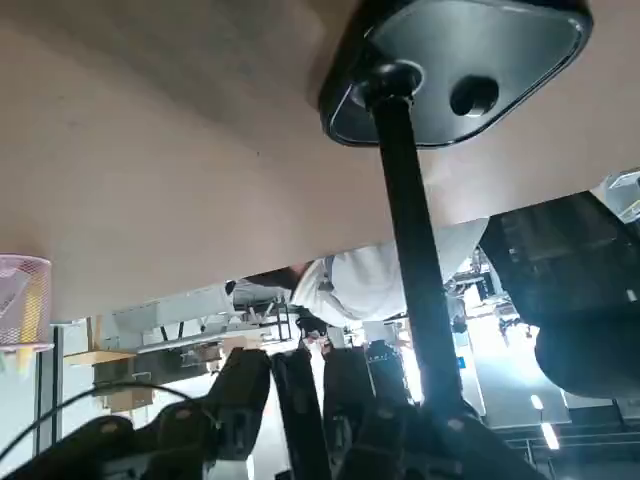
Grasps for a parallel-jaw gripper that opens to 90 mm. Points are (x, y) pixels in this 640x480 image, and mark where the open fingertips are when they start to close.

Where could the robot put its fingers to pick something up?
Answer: [[459, 124], [496, 68]]

